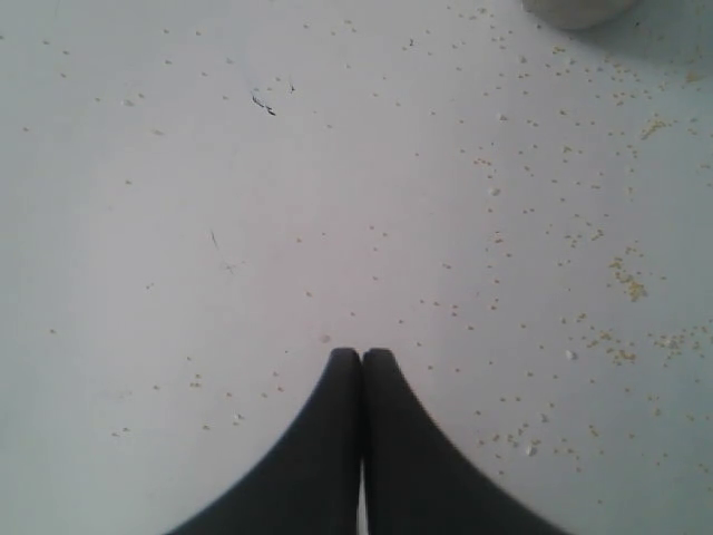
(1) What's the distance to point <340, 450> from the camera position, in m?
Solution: Its depth is about 0.078m.
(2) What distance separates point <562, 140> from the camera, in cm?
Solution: Around 28.5cm.
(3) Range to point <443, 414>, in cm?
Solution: Approximately 25.9cm.
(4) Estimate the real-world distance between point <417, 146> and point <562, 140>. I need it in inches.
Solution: Straight line: 3.0in.
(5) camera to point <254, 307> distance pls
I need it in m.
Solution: Looks like 0.258m.
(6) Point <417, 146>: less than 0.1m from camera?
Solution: No
